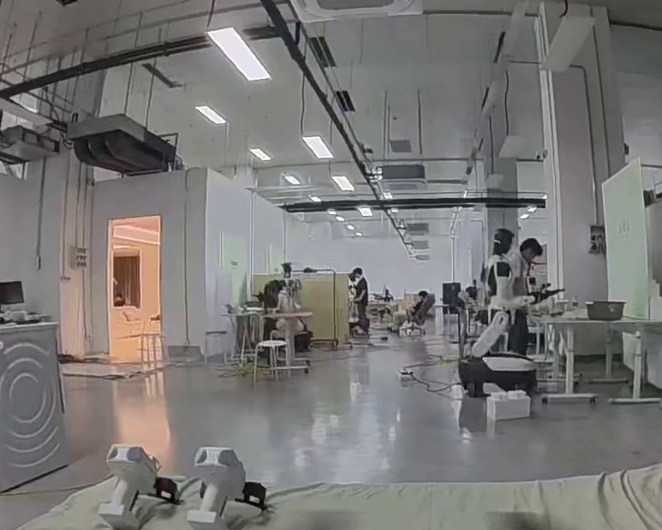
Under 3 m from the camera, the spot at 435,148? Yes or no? no
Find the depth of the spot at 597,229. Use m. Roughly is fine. That's 5.52 m.
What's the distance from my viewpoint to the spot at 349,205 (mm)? 7960 mm, roughly.
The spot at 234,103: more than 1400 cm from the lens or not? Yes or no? no
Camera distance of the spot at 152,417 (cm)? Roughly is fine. 394 cm or so.
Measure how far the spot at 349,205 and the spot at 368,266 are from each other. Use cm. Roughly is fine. 106 cm or so.
